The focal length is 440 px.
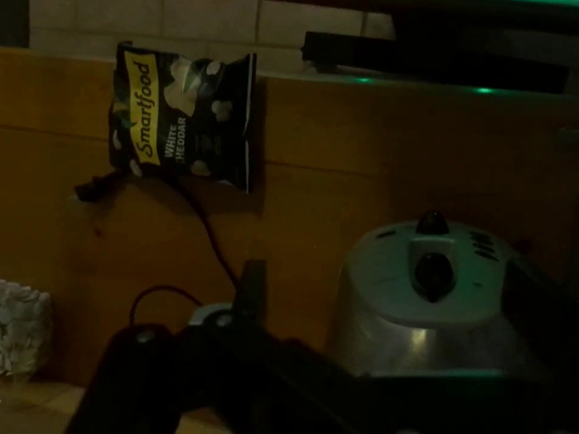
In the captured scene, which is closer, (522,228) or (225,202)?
(522,228)

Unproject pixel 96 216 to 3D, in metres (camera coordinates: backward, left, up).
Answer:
(-0.501, 0.214, 0.001)

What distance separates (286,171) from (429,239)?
16.3cm

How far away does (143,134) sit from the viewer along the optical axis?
416 millimetres

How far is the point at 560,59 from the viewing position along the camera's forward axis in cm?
106.4

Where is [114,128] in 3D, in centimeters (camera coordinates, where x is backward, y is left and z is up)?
(-43.3, 16.8, 8.5)

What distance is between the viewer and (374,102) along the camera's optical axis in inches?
15.42

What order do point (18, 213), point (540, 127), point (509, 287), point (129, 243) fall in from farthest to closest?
point (18, 213), point (129, 243), point (540, 127), point (509, 287)

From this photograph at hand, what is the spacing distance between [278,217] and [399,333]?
0.219 m

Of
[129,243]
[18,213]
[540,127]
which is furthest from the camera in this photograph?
[18,213]

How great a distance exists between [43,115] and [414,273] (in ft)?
1.424

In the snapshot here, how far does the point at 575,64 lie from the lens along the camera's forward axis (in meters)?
1.059

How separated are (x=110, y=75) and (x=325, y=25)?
2.843 feet

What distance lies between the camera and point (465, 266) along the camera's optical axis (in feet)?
0.896

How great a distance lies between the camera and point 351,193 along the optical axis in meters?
0.413

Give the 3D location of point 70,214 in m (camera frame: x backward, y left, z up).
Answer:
(-0.510, 0.247, 0.002)

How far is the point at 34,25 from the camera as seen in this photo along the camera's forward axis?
1.461 meters

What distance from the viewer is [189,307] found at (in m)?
0.490

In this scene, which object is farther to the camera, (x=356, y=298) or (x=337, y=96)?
(x=337, y=96)

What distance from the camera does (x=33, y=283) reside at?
0.543 m

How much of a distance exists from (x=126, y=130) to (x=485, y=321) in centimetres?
35.0

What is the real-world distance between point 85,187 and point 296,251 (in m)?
0.237
